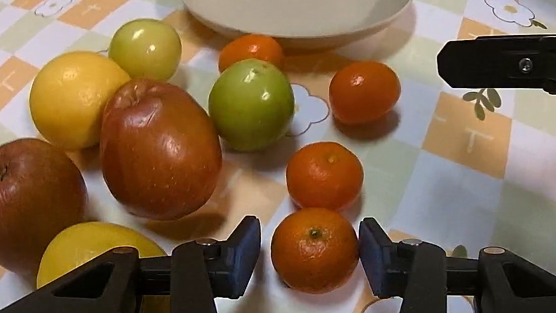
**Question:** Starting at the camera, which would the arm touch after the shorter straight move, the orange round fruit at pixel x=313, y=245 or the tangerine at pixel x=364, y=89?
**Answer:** the orange round fruit

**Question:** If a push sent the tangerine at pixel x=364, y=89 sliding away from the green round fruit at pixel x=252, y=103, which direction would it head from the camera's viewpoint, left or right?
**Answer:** right

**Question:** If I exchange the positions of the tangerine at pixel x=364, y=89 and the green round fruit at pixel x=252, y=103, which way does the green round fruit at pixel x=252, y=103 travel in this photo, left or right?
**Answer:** right

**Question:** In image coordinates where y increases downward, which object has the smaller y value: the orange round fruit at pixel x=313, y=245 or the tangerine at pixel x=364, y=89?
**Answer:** the tangerine

